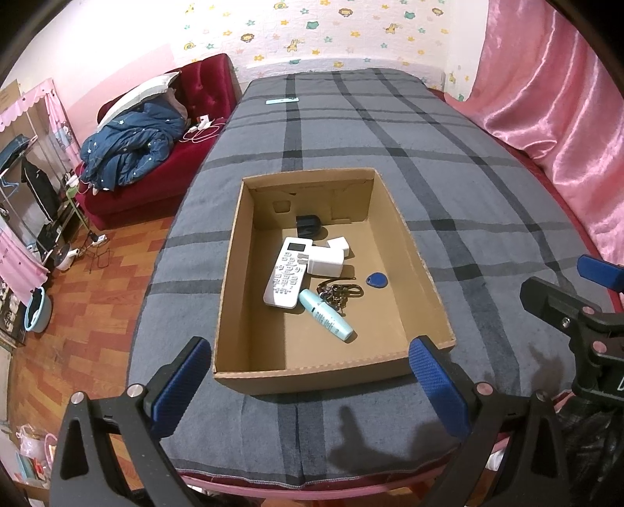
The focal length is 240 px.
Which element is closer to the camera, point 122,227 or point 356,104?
point 356,104

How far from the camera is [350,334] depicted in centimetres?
30.0

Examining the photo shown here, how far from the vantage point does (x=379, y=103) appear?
0.903m

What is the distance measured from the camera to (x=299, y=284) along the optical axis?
33.7cm

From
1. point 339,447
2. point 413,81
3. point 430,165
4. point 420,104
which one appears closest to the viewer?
point 339,447

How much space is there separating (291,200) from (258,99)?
40.40 inches

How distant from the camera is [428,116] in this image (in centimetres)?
79.5

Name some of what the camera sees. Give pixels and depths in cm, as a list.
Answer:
- blue fob (376,279): 35.8 cm
- white charger (326,261): 33.7 cm
- black cylinder (309,225): 39.6 cm
- smaller white block (338,245): 37.4 cm
- white remote (288,278): 34.4 cm
- mint tube (326,320): 30.4 cm

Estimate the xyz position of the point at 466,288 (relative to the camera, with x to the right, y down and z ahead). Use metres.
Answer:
(0.268, 0.031, 0.341)

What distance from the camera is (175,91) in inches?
45.48

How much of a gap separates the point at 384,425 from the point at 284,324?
0.190 meters

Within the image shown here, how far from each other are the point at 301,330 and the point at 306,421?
4.85 inches

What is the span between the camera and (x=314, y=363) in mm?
292

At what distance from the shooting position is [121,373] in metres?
0.817

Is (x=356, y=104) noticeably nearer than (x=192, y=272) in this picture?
No

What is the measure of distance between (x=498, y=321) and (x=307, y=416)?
32.7 cm

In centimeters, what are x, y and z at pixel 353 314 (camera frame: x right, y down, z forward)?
(6.5, 6.3, 33.0)

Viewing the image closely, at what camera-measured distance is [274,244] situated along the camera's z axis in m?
0.416
